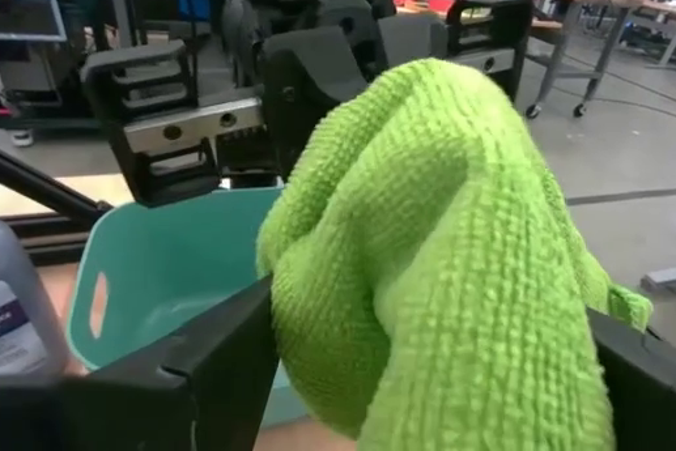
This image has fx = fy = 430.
Which way, and how far, should the hand shift sideways to be centered on the green towel at [439, 275]? Give it in m. Format: JSON Use signs: + is right.
Answer: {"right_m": 0.002}
Looking at this photo, what's the depth of the green towel at [439, 275]? Give it in m. Format: JSON
Answer: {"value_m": 0.065}
Check the wrist cam and decide if the hand goes up or down to aim at the green towel at [439, 275]. Format: JSON
Answer: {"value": "up"}
